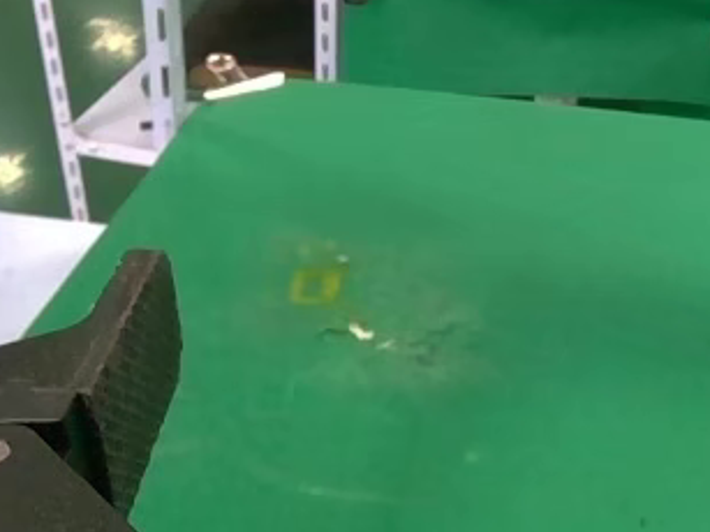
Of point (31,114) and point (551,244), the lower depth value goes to point (551,244).
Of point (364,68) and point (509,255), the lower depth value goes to point (509,255).
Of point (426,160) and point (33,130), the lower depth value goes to point (426,160).
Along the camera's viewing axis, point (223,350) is 0.58 m out.
